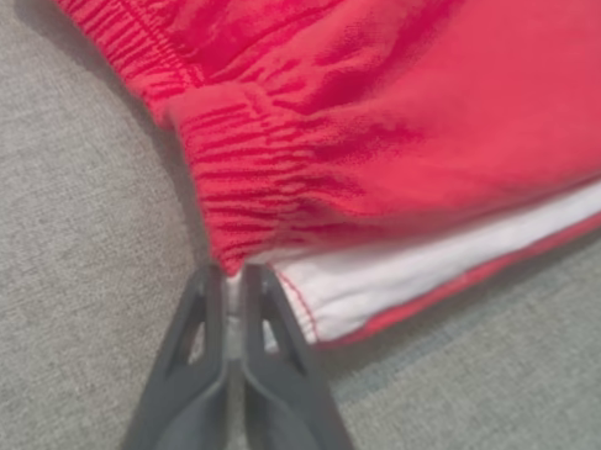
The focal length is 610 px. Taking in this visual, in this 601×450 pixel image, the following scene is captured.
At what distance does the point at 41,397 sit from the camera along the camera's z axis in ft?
0.393

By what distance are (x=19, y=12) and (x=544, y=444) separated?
0.192 meters

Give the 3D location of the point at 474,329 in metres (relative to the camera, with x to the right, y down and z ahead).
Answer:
(0.040, 0.024, 0.145)

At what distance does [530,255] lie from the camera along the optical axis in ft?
0.514

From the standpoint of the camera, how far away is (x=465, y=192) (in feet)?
0.462

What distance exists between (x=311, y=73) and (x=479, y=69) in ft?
0.192

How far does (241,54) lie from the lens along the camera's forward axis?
16.3 centimetres

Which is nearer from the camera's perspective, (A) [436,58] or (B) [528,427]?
(B) [528,427]

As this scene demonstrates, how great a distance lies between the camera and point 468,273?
5.56 inches

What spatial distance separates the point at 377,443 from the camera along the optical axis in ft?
0.418

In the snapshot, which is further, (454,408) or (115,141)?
(115,141)

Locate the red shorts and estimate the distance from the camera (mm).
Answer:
[441,5], 183 mm

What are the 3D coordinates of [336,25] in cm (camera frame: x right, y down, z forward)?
(0.8, -5.0, 15.6)

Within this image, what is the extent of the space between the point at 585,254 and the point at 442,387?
56 millimetres

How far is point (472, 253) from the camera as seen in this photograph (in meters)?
0.142

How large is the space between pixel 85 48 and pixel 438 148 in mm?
109

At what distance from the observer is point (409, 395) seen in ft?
0.440

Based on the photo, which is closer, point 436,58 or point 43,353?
point 43,353
